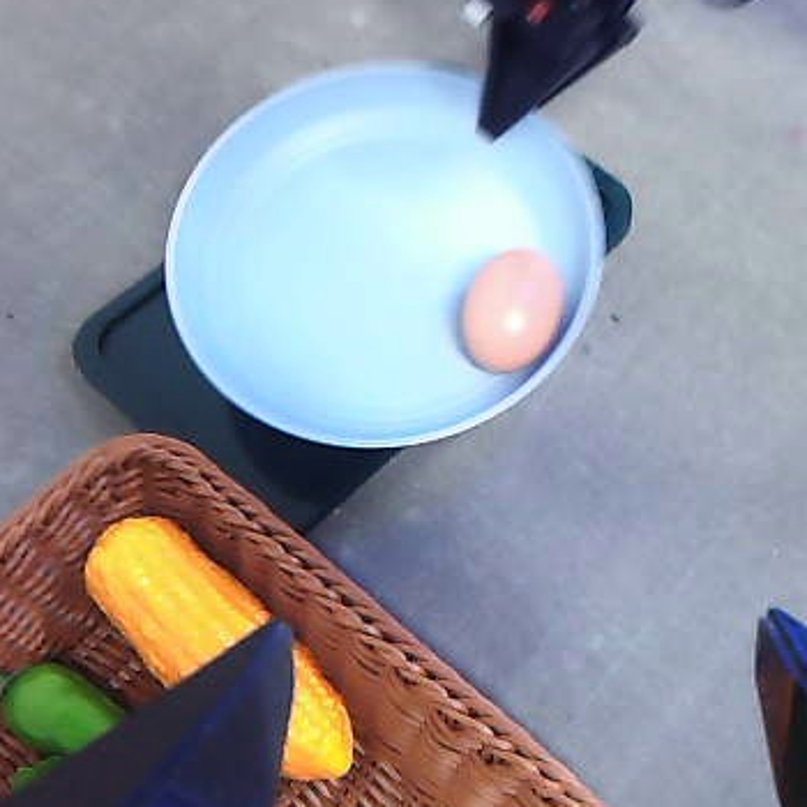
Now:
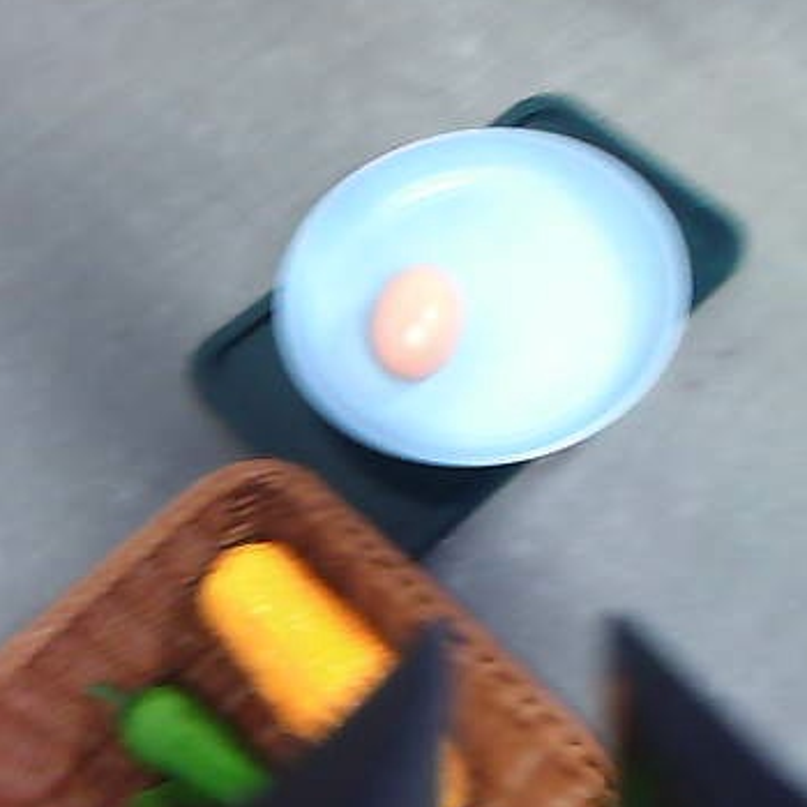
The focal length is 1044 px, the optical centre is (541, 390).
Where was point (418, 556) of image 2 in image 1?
[306, 527]
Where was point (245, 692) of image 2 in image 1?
[133, 668]
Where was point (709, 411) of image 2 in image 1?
[596, 375]
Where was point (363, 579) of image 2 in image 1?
[247, 551]
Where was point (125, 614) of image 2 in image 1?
[8, 593]
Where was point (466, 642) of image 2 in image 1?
[352, 608]
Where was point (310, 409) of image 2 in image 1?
[198, 386]
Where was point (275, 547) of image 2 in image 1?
[159, 521]
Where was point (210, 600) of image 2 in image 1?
[95, 576]
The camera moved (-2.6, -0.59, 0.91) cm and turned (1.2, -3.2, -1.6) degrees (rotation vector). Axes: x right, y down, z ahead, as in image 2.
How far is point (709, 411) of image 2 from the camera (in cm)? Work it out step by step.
Match in image 1: (596, 375)
Lens distortion: small
With the camera's turn undone = (596, 375) rotated by (-1.2, 3.2, 1.6) degrees = (655, 399)
Shift in x = 655 - 709 = -54 px
Pixels from centre = 655 - 541 = 114 px
Depth = (focal length * move right - pixels from centre * move ahead) / shift = (1044 * (-2.6) - 114 * 0.91) / (-54) = (-2714.4 - 103.74) / (-54) = -2818.14 / (-54) = 52.2 cm
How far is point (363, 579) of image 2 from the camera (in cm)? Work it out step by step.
Match in image 1: (247, 551)
Lens distortion: small
With the camera's turn undone = (247, 551) rotated by (-1.2, 3.2, 1.6) degrees = (304, 564)
Shift in x = 304 - 363 = -59 px
Pixels from centre = 304 - 541 = -237 px
Depth = (focal length * move right - pixels from centre * move ahead) / shift = (1044 * (-2.6) - (-237) * 0.91) / (-59) = (-2714.4 - (-215.67)) / (-59) = -2498.73 / (-59) = 42.4 cm
